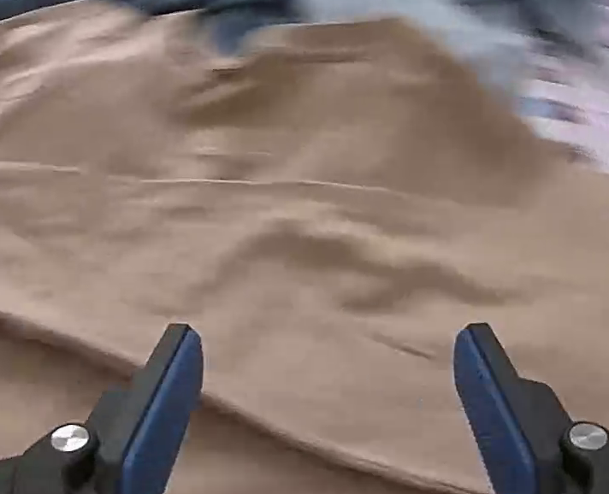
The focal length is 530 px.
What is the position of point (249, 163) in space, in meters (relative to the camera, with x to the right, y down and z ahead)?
(-0.031, -0.046, 0.291)

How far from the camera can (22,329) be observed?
0.22 metres

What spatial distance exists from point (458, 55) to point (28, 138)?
10.53 inches

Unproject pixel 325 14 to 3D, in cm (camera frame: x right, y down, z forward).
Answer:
(1.5, -17.8, 37.6)

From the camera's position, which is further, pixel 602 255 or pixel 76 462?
pixel 602 255

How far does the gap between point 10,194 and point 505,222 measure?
0.27 metres

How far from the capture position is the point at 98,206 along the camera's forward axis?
27.1 cm

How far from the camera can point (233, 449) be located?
0.608 ft

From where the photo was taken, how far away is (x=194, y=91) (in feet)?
1.03

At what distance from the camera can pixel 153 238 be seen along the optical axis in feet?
0.86

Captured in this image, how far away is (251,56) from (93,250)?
15.9 cm

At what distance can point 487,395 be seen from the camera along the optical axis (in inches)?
3.52

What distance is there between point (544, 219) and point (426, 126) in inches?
3.30

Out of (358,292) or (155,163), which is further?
(155,163)

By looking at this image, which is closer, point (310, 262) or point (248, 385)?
point (248, 385)

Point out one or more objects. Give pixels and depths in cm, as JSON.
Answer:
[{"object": "tan T-shirt", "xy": [254, 203], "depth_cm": 27.5}]

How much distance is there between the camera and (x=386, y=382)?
0.21 metres

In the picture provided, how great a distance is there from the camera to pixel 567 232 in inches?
9.54
